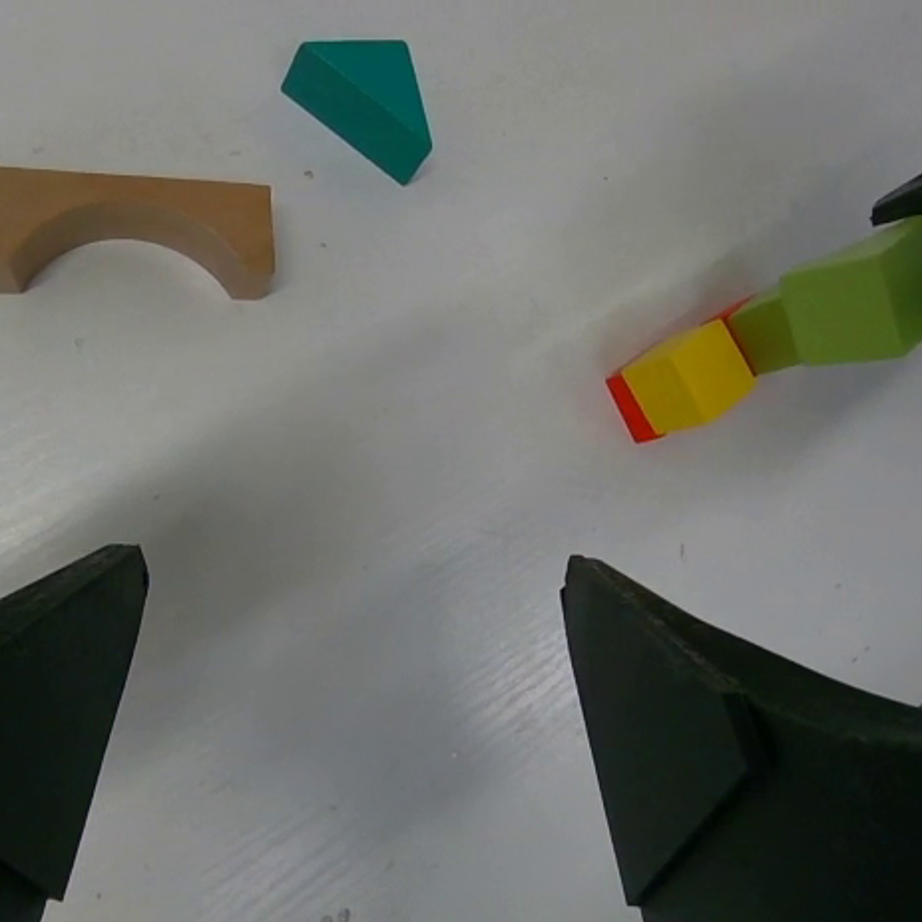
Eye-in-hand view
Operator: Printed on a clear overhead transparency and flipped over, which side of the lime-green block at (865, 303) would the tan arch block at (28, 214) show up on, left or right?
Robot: Right.
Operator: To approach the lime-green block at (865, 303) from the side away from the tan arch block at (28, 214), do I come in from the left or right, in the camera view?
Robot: Right.
